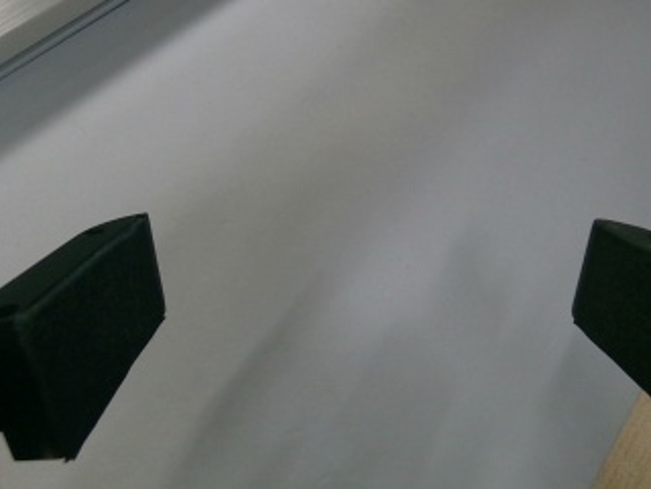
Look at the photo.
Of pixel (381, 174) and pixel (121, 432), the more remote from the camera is pixel (381, 174).
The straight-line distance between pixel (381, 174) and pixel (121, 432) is 4.5 inches.
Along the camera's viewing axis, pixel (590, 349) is 4.8 inches out.
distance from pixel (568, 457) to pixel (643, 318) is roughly 2.2 inches
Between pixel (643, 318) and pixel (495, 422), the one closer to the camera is pixel (643, 318).
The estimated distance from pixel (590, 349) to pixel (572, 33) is 5.7 inches.
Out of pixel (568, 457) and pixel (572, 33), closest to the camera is pixel (568, 457).
